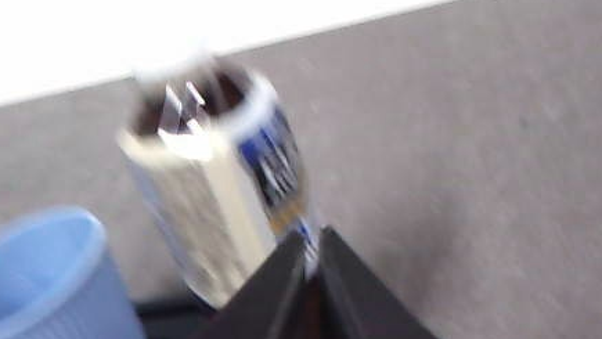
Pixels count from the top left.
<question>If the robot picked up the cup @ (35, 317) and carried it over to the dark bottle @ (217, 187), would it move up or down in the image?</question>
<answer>up</answer>
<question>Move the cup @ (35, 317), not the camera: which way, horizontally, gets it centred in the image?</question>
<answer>right</answer>
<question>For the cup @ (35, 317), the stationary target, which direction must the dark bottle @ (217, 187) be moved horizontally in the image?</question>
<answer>left</answer>
